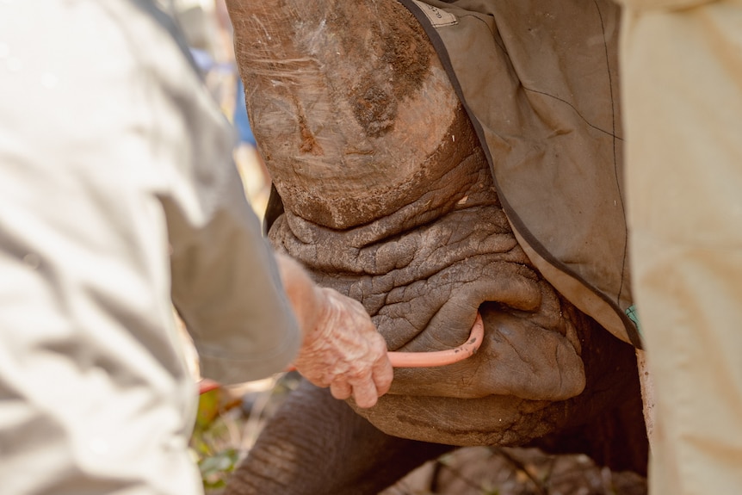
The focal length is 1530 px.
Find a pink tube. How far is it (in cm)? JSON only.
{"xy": [442, 354], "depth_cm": 136.9}
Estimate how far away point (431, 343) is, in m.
1.410
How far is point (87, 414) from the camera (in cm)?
94.8
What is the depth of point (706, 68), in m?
1.014
